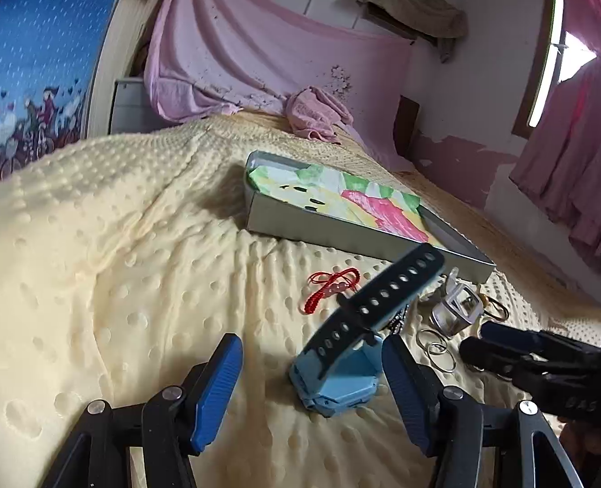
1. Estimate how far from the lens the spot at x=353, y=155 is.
105.4 centimeters.
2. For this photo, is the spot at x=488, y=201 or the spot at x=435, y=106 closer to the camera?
The spot at x=488, y=201.
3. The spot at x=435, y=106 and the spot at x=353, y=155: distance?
115.9 centimeters.
